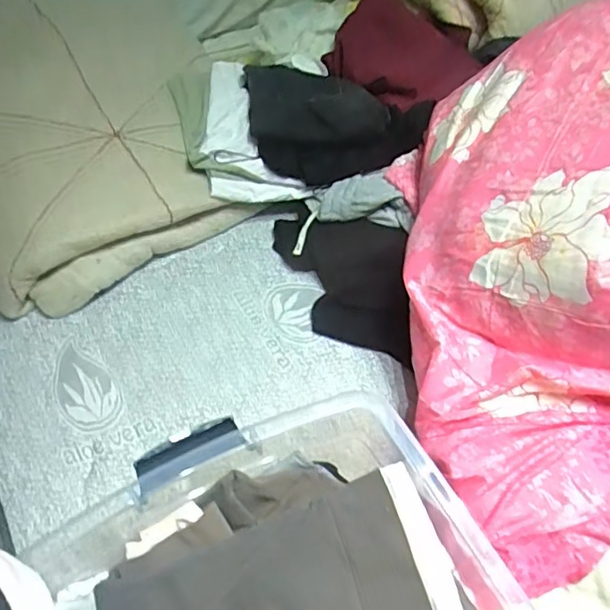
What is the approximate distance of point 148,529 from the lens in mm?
588

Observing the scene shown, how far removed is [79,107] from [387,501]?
2.816 feet

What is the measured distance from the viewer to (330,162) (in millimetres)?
1162

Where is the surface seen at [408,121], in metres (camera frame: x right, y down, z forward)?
(0.209, -0.370, 1.147)

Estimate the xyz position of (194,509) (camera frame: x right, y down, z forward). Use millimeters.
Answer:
(-115, 214, 596)

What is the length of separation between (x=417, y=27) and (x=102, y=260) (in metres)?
0.933

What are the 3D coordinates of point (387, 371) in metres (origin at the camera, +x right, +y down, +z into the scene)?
(0.145, 0.116, 1.000)

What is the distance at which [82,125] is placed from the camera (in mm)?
1027

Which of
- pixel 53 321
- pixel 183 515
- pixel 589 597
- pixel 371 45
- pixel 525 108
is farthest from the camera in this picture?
pixel 371 45

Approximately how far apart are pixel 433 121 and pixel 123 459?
31.16 inches

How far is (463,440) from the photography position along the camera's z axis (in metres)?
0.760

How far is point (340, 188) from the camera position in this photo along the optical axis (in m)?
1.096

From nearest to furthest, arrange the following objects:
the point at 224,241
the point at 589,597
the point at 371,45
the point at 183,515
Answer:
the point at 183,515 < the point at 589,597 < the point at 224,241 < the point at 371,45

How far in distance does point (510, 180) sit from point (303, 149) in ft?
1.499

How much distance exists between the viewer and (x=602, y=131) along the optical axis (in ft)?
2.491

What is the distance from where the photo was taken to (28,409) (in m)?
0.922

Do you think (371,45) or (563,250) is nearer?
(563,250)

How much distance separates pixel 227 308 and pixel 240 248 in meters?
0.145

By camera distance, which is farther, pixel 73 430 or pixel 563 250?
pixel 73 430

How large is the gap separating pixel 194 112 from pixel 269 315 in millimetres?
471

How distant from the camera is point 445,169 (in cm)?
94.2

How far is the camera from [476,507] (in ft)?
2.392

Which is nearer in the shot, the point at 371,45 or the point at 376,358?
the point at 376,358
